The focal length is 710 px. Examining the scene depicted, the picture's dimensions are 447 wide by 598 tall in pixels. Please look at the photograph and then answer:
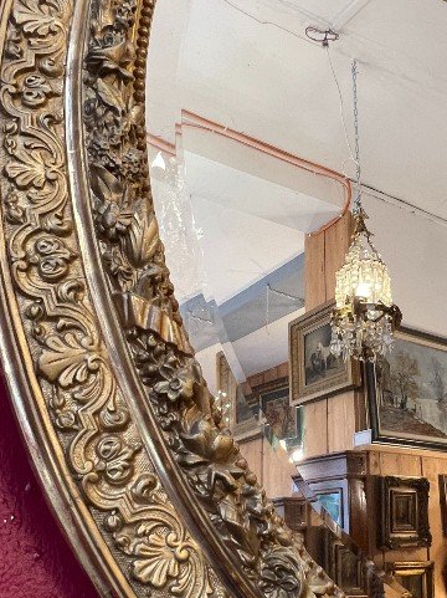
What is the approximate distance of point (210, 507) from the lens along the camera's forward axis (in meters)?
0.47

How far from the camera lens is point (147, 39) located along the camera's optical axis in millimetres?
609

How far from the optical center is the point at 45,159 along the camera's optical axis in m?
0.52

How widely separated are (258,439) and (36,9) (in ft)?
1.21

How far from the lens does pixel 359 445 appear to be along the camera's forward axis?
0.58 meters

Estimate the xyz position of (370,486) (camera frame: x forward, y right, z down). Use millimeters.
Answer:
(563, 120, 151)

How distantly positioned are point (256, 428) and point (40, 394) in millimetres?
157

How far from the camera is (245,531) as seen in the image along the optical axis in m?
0.46

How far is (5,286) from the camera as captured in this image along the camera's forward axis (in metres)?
0.47

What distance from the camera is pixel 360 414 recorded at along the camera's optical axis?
59cm

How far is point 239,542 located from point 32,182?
0.28 metres

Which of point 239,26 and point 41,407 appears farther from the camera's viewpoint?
point 239,26

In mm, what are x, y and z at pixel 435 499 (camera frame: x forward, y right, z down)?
(598, 185, 173)

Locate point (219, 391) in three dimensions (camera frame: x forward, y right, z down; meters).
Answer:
(0.52, 0.00, 0.07)

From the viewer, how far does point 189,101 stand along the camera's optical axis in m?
0.64

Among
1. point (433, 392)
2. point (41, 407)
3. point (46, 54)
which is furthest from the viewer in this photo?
point (433, 392)

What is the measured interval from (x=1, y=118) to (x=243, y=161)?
0.71 ft

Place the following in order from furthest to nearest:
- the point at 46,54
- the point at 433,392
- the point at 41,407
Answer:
1. the point at 433,392
2. the point at 46,54
3. the point at 41,407

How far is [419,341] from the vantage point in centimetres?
67

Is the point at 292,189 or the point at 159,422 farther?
the point at 292,189

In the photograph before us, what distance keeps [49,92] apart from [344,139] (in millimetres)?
329

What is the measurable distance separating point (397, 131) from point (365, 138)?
5 cm
